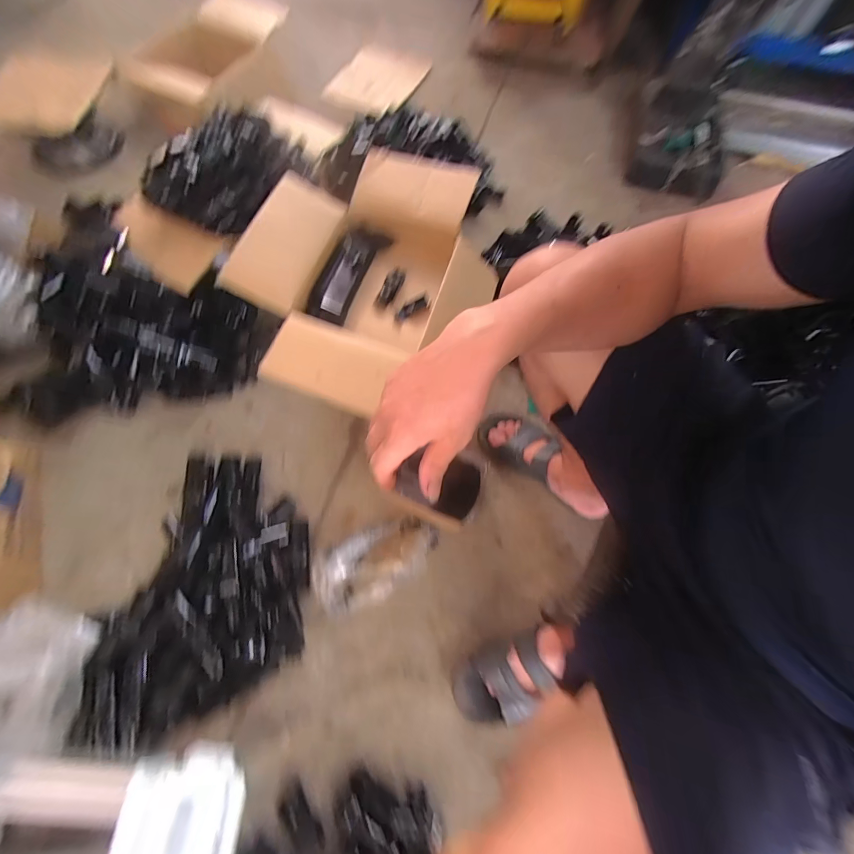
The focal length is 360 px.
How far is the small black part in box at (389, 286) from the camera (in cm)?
77.5
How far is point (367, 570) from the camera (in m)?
0.64
